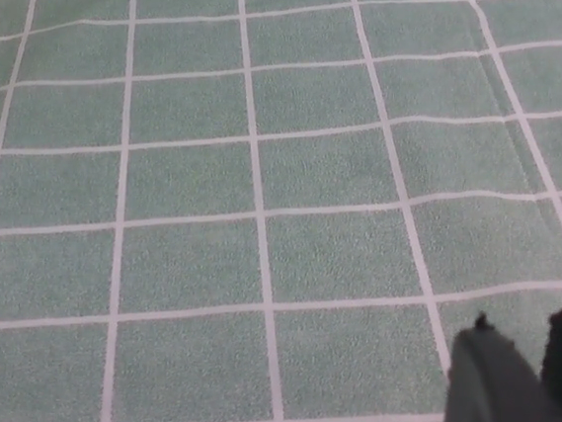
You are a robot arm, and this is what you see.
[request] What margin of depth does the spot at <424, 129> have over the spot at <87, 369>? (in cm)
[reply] 6.9 cm
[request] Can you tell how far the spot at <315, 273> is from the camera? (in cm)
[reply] 28.9 cm
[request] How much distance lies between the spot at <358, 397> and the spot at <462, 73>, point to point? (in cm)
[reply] 15.2 cm
